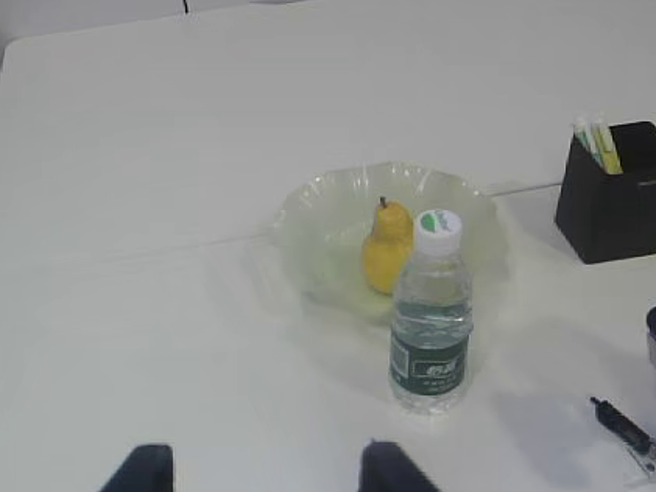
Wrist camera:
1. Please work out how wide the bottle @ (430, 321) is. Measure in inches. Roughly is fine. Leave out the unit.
2
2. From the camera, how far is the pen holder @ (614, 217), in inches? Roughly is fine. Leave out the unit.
27
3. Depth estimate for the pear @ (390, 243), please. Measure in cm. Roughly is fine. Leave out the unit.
68
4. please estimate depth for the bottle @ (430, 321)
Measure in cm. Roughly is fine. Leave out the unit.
55
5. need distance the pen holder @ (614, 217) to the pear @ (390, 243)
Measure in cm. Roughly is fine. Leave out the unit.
20
